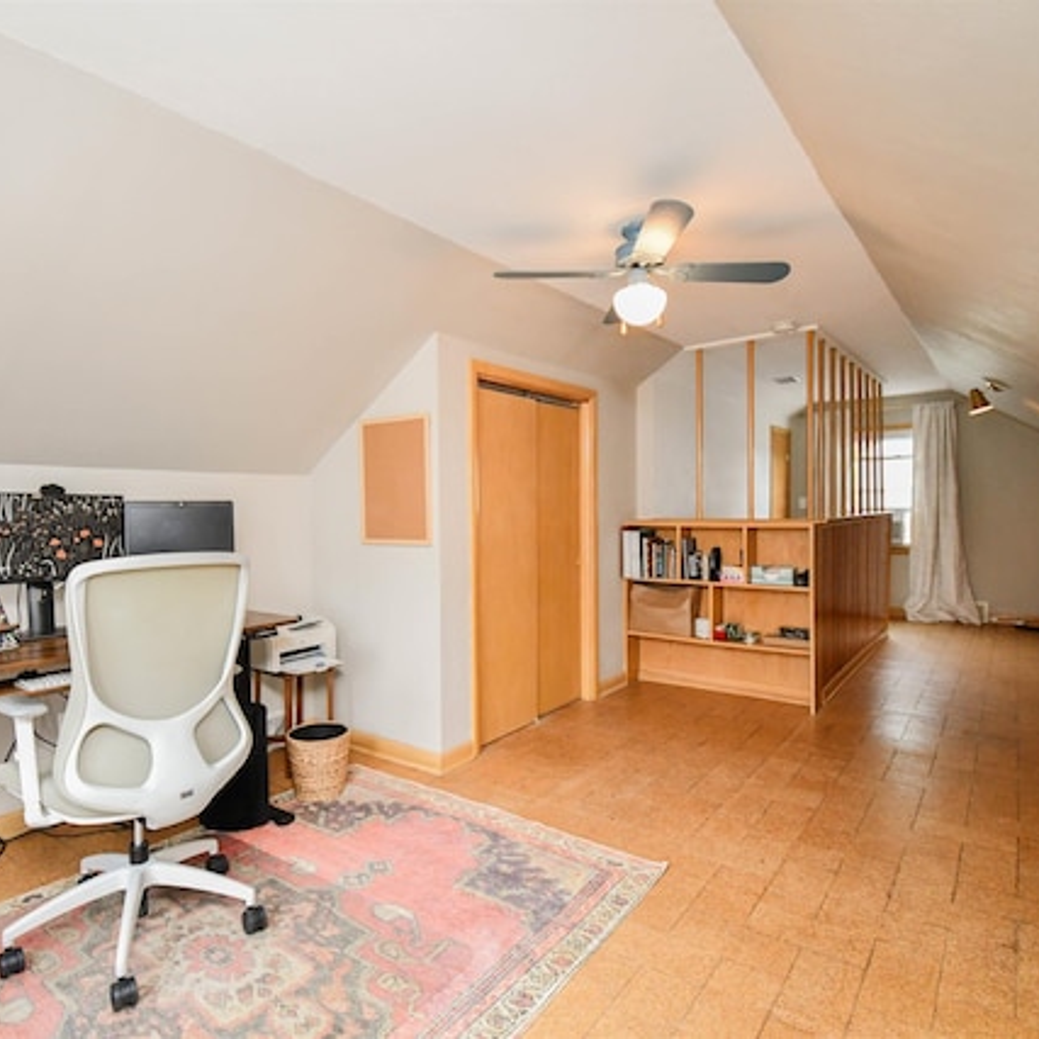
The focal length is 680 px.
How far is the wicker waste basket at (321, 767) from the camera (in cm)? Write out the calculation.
Endpoints: (318, 722), (318, 803)
Physical size: about 36.1 cm
Size in pixels = 803 - 722 = 81 px
Depth = focal length * physical size / size in pixels = 680 * 36.1 / 81 = 303.1 cm
